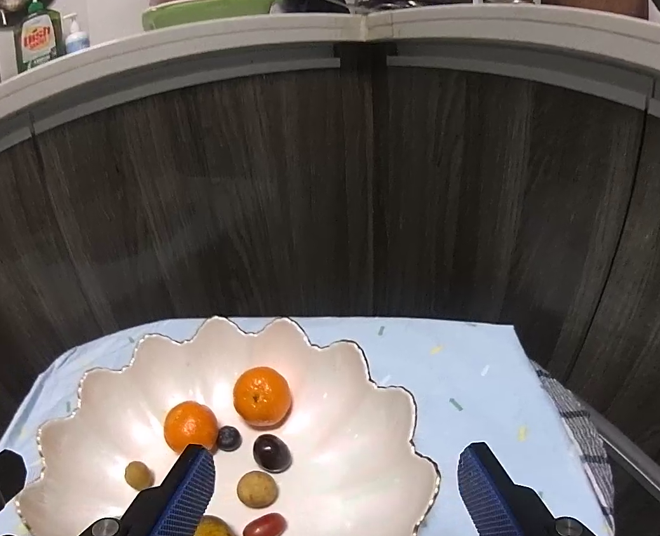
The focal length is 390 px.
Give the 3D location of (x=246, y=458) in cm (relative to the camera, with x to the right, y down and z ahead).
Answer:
(-6.6, 14.5, 27.2)

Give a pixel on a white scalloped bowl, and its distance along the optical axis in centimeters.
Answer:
(368,413), 26.6 centimeters

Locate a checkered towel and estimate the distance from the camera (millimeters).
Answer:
[584, 445], 258 millimeters

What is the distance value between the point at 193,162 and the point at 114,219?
0.118 m

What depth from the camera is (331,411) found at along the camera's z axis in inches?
11.31

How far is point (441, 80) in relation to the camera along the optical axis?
16.33 inches

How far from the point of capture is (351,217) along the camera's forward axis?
2.024 ft

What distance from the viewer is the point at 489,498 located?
0.079m

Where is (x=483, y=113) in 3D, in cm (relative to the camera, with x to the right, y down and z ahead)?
(16.2, -17.4, 38.0)

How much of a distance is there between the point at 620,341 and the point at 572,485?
156 mm

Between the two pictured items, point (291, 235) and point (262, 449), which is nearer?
point (262, 449)

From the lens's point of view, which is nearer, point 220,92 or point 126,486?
point 126,486

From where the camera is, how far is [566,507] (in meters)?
0.209

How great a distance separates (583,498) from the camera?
0.210 meters

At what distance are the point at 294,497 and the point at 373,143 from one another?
1.611 ft

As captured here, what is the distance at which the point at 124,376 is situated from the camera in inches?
11.43

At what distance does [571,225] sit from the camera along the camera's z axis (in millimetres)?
327

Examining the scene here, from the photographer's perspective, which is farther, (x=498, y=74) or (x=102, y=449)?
(x=498, y=74)

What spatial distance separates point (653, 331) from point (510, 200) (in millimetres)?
201
